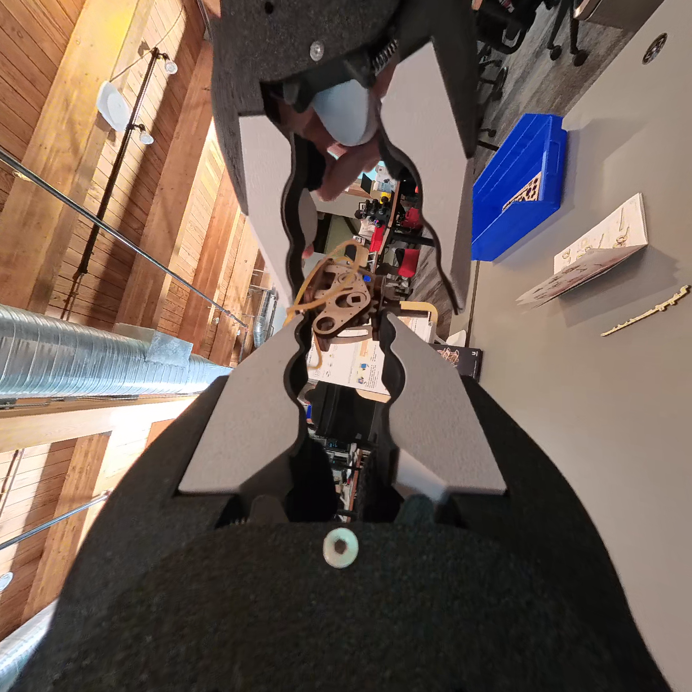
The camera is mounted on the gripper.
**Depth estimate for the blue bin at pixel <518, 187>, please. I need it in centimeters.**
79.1 cm

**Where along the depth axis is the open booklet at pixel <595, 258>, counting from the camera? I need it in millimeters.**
412 mm

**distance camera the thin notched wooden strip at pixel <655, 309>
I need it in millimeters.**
371 mm

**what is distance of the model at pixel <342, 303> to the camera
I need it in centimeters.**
13.6 cm

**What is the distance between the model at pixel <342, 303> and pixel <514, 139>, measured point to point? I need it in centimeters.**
81.6 cm

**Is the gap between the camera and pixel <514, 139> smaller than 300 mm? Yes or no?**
no

